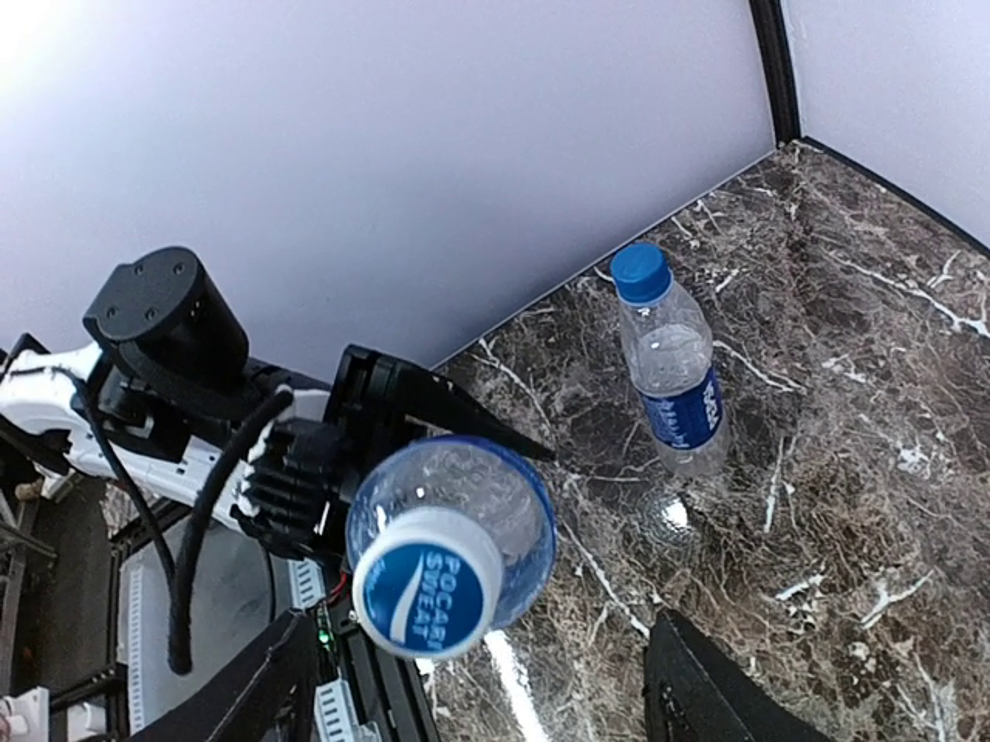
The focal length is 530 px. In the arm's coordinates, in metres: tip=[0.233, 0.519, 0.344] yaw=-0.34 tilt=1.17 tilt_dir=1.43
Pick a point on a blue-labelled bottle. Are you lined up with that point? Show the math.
Blue-labelled bottle: at (452, 537)
Going straight down, the gripper lands at: (487, 642)
Error right in the picture ≈ -0.003 m
Error up in the picture ≈ 0.019 m
Picture right, in the arm's axes = (cos(yaw), sin(yaw)) = (cos(-0.34), sin(-0.34)) = (0.943, -0.333)
Picture up, in the arm's axes = (-sin(yaw), cos(yaw)) = (0.333, 0.943)
Move = error right × picture right + error up × picture up = -0.003 × (0.943, -0.333) + 0.019 × (0.333, 0.943) = (0.003, 0.019) m
New position = tip + move = (0.233, 0.519) + (0.003, 0.019) = (0.236, 0.538) m
Length of the move = √(0.003² + 0.019²) = 0.019 m
Lined up (within 0.02 m)? 0.019 < 0.02, so yes
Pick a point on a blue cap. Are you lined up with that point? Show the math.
Blue cap: at (641, 271)
Going straight down, the gripper lands at: (487, 642)
Error right in the picture ≈ 0.046 m
Error up in the picture ≈ 0.186 m
Picture right, in the arm's axes = (cos(yaw), sin(yaw)) = (cos(-0.34), sin(-0.34)) = (0.943, -0.333)
Picture up, in the arm's axes = (-sin(yaw), cos(yaw)) = (0.333, 0.943)
Move = error right × picture right + error up × picture up = 0.046 × (0.943, -0.333) + 0.186 × (0.333, 0.943) = (0.105, 0.160) m
New position = tip + move = (0.233, 0.519) + (0.105, 0.160) = (0.338, 0.679) m
Length of the move = √(0.105² + 0.160²) = 0.191 m
Lined up (within 0.02 m)? 0.191 ≥ 0.02, so no
